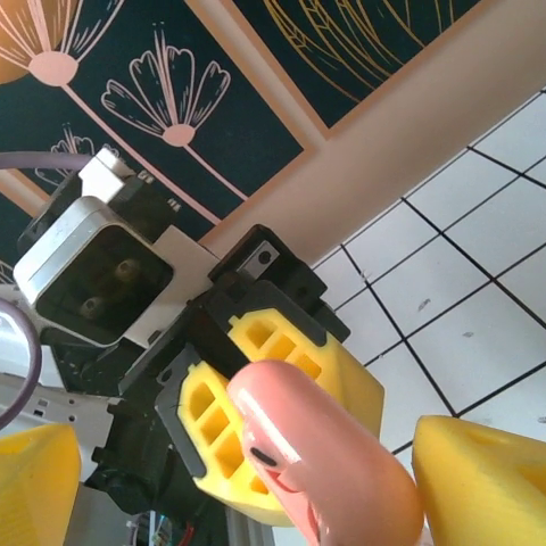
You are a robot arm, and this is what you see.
**Let me know whether the tile at (485, 341) exceeds 200 millimeters in width. Return a boolean.**
false

